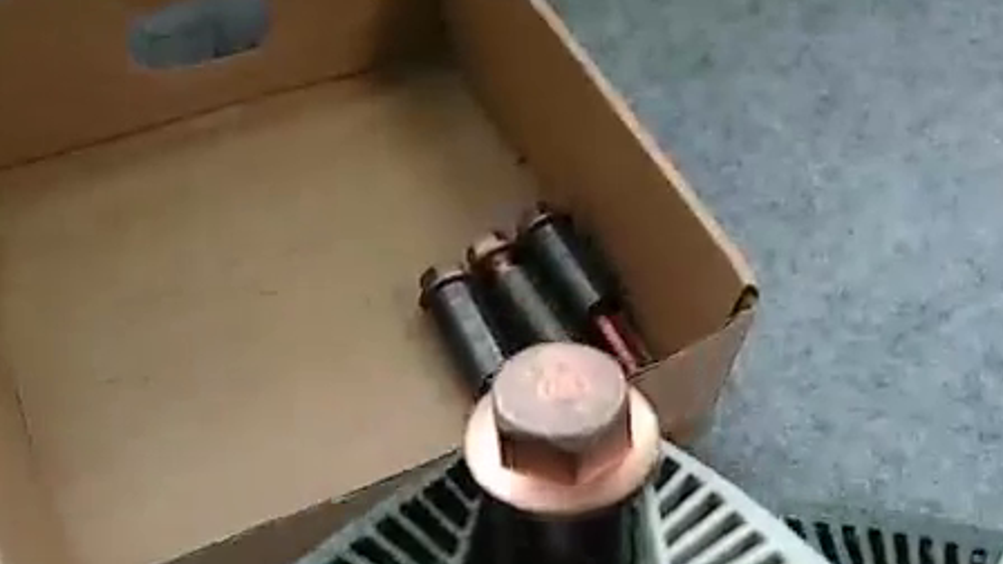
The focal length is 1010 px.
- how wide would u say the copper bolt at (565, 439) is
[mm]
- 20 millimetres.
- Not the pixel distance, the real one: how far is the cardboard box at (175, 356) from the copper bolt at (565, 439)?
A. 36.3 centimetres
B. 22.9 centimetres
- B.
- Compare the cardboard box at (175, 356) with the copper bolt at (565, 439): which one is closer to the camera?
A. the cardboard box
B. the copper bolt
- B.
